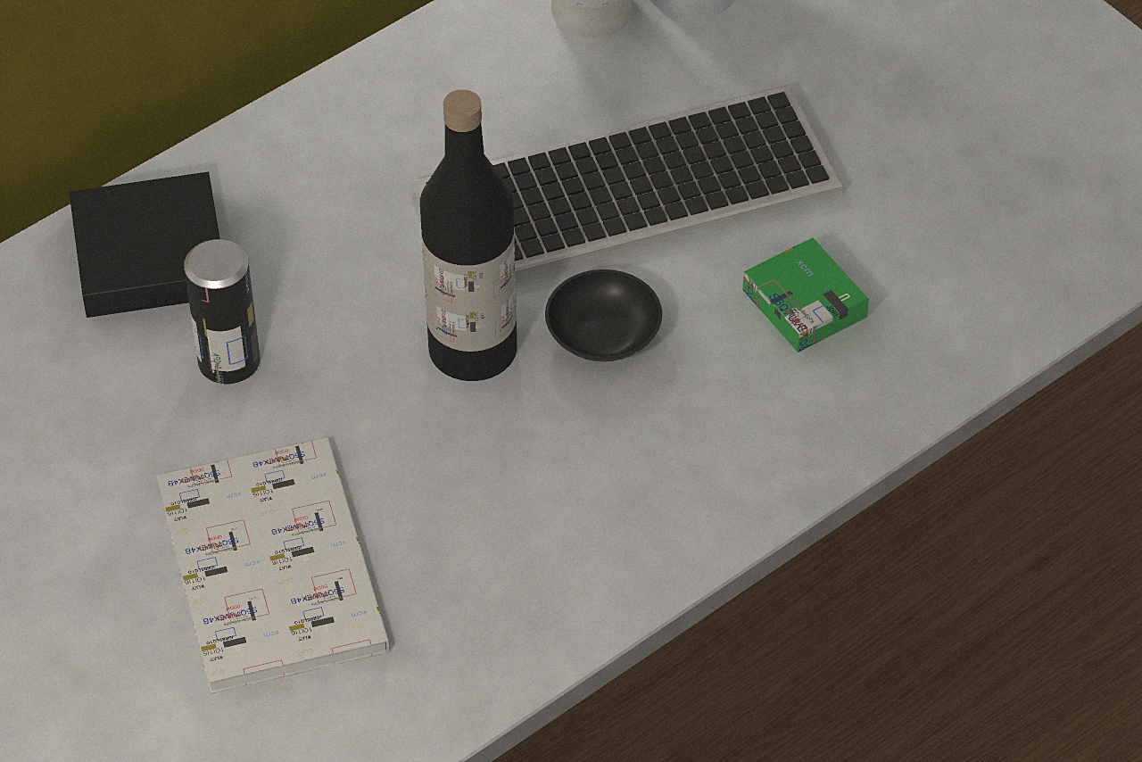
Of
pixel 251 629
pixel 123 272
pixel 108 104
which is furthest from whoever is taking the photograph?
pixel 108 104

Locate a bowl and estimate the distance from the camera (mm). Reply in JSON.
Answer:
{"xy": [603, 315], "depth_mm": 2886}

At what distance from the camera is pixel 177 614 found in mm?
2697

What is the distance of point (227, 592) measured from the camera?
2690 mm

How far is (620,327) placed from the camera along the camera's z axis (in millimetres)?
2878

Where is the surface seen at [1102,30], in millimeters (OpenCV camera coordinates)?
(492, -324, 3104)

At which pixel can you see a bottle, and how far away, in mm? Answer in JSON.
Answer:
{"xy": [468, 252], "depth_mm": 2718}

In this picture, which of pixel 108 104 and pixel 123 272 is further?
pixel 108 104

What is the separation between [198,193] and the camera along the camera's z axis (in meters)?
2.942

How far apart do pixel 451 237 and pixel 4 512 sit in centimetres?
43.6

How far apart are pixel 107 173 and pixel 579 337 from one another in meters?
0.744

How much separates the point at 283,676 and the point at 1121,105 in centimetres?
95.5

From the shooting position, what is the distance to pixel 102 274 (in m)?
2.883

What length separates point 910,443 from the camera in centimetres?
280.2

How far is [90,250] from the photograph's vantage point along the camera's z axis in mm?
2901

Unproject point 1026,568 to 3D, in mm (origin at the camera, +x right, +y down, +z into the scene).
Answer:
(501, 206, 3686)

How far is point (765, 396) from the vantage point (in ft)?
9.299

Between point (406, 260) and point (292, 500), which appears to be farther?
point (406, 260)

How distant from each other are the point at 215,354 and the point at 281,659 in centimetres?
29.9
